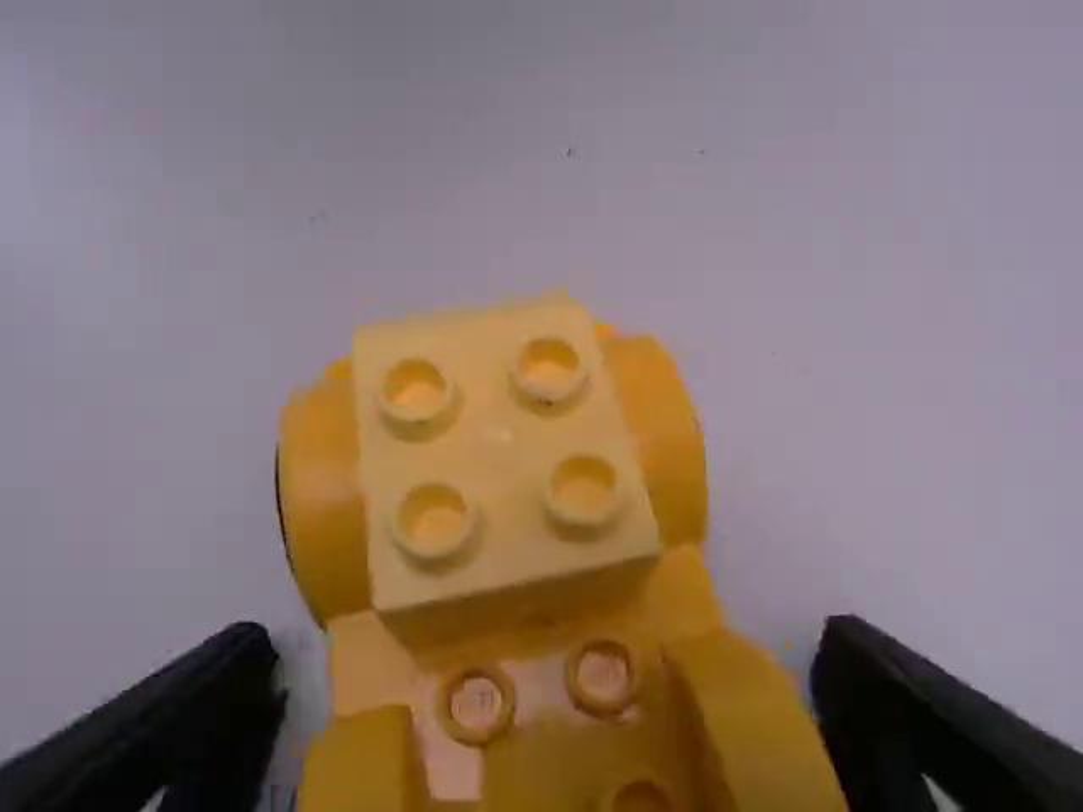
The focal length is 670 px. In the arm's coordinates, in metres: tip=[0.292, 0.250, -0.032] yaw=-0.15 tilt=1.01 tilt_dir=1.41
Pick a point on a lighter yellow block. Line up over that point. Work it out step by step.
Lighter yellow block: at (500, 447)
Going straight down, the gripper lands at: (548, 657)
Offset right in the picture ≈ -0.006 m
Offset up in the picture ≈ 0.016 m
Picture right, in the arm's axes = (cos(yaw), sin(yaw)) = (cos(-0.15), sin(-0.15)) = (0.989, -0.149)
Picture up, in the arm's axes = (-sin(yaw), cos(yaw)) = (0.149, 0.989)
Move = offset right × picture right + offset up × picture up = -0.006 × (0.989, -0.149) + 0.016 × (0.149, 0.989) = (-0.004, 0.017) m
Goal = tip + move = (0.292, 0.250) + (-0.004, 0.017) = (0.288, 0.267) m
Length of the move = √((-0.004)² + 0.017²) = 0.017 m
Lined up before moving (within 0.02 m)? 0.017 < 0.02, so yes
